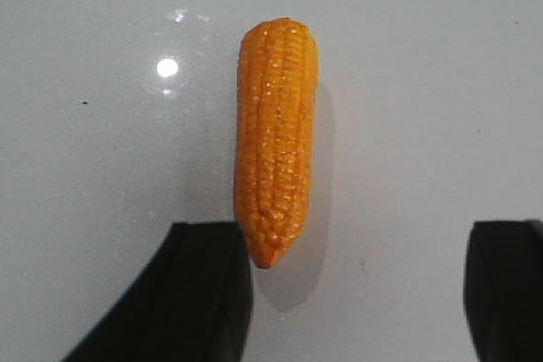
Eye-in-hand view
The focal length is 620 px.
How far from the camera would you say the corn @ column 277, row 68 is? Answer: 334 mm
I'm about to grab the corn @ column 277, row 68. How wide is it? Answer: 39 mm
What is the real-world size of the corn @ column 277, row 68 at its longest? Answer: 133 mm
